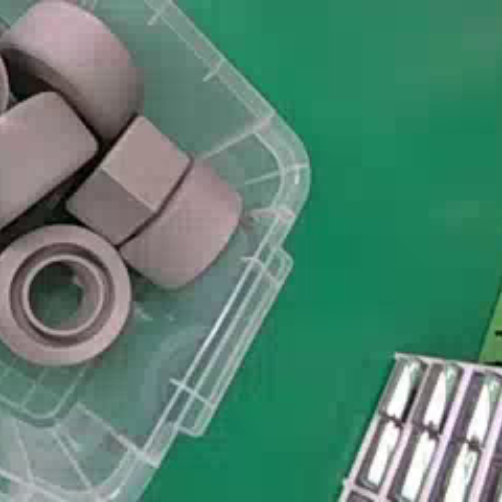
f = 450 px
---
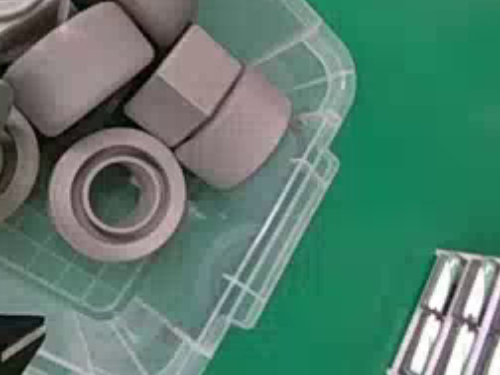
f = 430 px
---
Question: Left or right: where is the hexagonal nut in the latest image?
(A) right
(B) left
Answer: B

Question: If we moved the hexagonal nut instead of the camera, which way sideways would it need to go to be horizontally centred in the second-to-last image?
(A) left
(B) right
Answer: B

